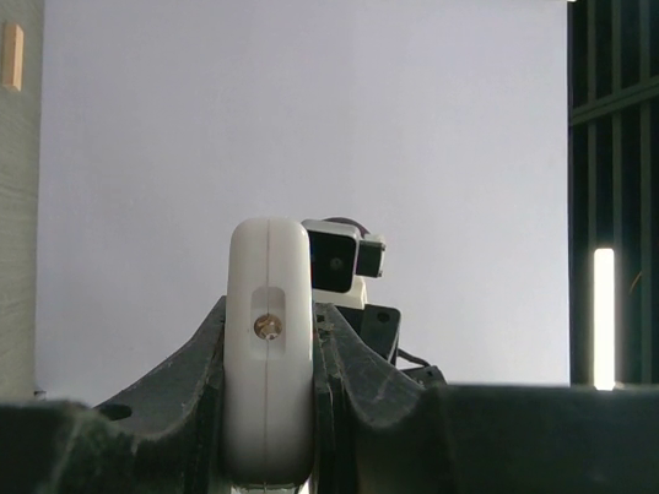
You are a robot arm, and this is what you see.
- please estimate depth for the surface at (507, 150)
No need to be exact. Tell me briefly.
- It's about 98 centimetres away.
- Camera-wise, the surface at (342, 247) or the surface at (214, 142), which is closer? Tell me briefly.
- The surface at (342, 247), by the look of it.
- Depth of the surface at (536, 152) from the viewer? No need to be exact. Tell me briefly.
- Looks like 99 centimetres.
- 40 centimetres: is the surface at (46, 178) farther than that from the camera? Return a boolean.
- True
